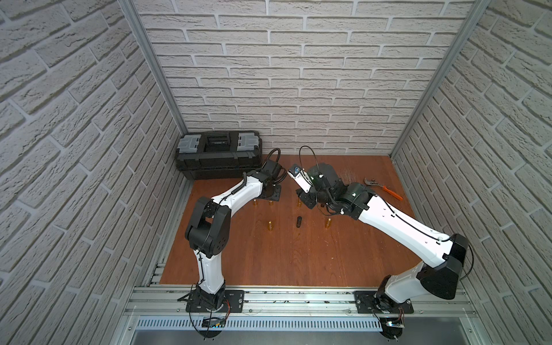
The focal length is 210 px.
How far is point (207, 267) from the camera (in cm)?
56.2
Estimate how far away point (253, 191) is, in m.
0.63
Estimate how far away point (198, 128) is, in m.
1.14
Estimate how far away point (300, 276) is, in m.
0.81
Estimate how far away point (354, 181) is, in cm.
110.9
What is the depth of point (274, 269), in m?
0.83
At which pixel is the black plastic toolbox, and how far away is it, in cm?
(220, 154), 98.3 cm
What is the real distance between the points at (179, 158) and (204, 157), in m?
0.12
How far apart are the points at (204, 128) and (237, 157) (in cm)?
31.2
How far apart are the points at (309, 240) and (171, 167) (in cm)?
74.9
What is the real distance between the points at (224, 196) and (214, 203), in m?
0.04
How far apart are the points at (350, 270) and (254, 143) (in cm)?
70.7
